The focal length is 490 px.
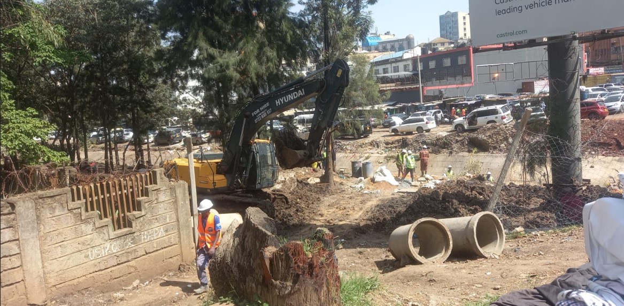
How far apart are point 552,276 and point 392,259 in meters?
3.41

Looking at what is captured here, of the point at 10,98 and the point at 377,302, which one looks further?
the point at 10,98

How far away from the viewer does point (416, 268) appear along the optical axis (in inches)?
310

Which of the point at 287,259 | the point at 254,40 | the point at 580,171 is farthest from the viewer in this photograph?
the point at 254,40

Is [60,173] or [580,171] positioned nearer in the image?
[60,173]

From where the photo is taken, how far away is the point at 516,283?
6.48m

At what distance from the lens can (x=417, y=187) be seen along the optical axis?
18.5 meters

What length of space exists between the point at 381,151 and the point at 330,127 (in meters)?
18.4

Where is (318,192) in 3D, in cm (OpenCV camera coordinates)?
(25, 143, 1777)

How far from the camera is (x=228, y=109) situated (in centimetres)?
1797

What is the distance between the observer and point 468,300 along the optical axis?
6.09m

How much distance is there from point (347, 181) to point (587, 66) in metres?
12.2

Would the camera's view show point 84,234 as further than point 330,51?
No

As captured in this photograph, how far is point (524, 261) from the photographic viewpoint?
7734 mm

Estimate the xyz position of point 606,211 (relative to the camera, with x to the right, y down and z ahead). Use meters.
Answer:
(2.36, 0.47, 3.92)

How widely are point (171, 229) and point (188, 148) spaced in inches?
61.0

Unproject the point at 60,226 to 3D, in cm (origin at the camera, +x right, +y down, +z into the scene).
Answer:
(-377, 110, 731)

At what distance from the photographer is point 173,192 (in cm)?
899

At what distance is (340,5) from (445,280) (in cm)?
1367

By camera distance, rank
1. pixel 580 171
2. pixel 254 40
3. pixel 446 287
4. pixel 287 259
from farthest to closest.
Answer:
pixel 254 40, pixel 580 171, pixel 446 287, pixel 287 259

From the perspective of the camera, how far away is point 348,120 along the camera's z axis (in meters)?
20.5

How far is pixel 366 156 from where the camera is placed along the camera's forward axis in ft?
93.2

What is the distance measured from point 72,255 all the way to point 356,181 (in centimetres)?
1394
